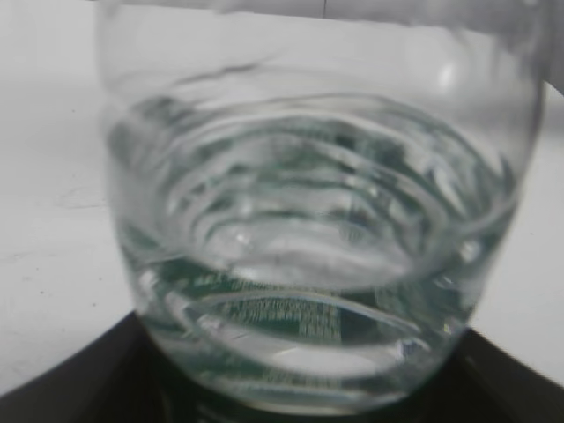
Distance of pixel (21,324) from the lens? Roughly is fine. 152 mm
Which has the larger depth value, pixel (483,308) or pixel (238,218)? pixel (238,218)
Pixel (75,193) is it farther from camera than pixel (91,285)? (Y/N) Y
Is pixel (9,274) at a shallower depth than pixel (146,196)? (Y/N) Y
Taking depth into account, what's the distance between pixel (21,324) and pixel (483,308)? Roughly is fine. 167 mm
